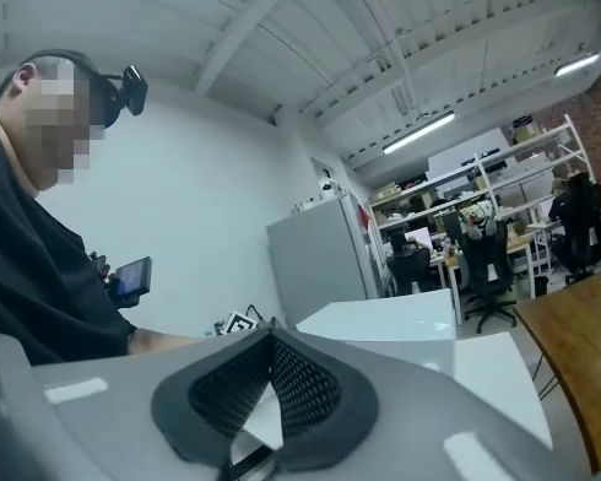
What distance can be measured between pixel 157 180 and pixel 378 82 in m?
2.351

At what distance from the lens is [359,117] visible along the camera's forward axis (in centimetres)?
235.5

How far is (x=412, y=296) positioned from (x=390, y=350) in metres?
0.288

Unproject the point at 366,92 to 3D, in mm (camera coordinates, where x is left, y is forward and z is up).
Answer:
(-789, 1762, 1665)

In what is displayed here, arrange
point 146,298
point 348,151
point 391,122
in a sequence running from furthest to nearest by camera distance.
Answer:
1. point 348,151
2. point 391,122
3. point 146,298

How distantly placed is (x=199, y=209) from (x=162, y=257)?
35.4 centimetres

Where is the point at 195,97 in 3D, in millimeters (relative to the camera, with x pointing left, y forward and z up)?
(817, 1140, 1175)

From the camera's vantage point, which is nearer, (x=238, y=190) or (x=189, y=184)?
(x=189, y=184)

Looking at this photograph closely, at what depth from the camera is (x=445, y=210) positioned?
253.8 centimetres

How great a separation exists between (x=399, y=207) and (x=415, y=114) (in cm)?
177.3

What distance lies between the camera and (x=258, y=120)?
1668 mm

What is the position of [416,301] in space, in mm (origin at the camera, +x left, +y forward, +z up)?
(-350, 508, -179)

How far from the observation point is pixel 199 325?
80.1 centimetres

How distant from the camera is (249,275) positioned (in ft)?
3.687

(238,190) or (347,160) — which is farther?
(347,160)

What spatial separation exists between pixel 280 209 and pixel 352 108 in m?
1.551

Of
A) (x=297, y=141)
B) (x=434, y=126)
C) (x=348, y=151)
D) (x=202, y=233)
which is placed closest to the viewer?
(x=202, y=233)

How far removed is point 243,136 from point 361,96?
1465mm

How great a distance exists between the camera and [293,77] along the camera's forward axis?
1.487 m

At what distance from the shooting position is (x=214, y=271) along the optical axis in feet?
3.121

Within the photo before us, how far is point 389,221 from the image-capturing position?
3.160m

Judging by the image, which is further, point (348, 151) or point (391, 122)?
point (348, 151)

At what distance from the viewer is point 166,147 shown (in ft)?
2.906
